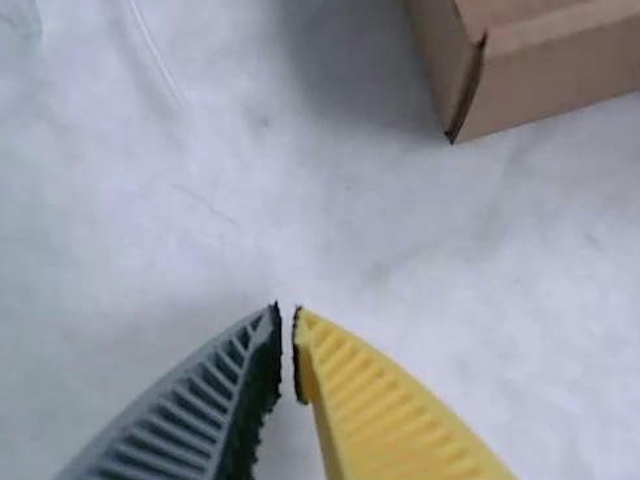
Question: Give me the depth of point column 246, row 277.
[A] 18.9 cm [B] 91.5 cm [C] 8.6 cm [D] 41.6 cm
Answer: [A] 18.9 cm

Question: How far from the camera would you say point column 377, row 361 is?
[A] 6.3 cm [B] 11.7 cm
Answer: [B] 11.7 cm

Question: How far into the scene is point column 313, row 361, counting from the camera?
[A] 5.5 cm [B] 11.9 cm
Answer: [B] 11.9 cm

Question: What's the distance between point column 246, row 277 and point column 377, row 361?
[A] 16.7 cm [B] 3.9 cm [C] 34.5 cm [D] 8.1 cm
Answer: [D] 8.1 cm

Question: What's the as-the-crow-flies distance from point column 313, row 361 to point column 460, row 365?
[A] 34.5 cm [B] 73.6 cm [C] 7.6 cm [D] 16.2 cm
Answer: [C] 7.6 cm

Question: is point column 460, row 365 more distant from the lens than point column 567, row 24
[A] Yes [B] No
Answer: [A] Yes

